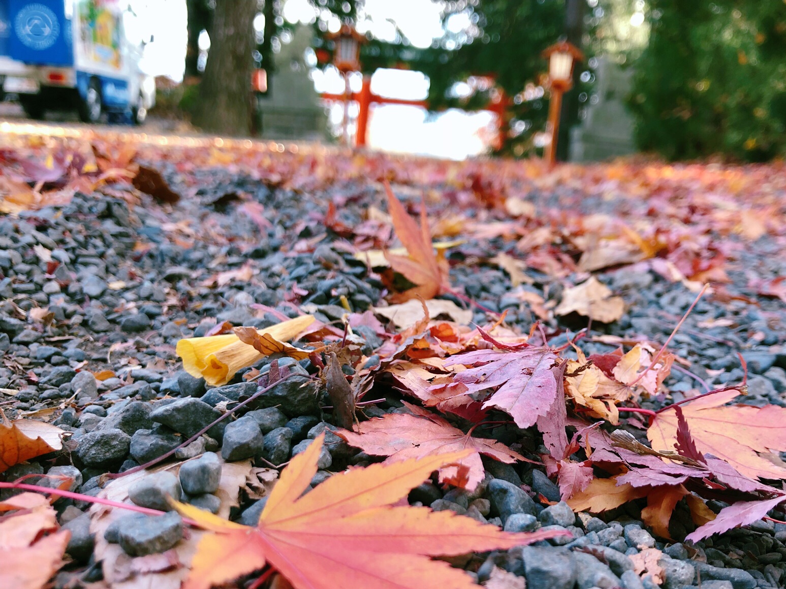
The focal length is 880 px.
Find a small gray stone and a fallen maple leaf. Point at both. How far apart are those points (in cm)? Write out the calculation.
Small gray stone: pixel (188, 417), depth ≈ 24.0 cm
Fallen maple leaf: pixel (745, 431), depth ≈ 25.0 cm
Offset across the image ≈ 15.4 cm
Depth offset = 25.0 - 24.0 = 1.0 cm
Distance = sqrt(offset across the image^2 + depth offset^2) = sqrt(15.4^2 + 1.0^2) = 15.4 cm
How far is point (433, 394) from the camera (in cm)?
24.8
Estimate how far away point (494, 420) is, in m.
0.259
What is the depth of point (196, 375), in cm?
25.9
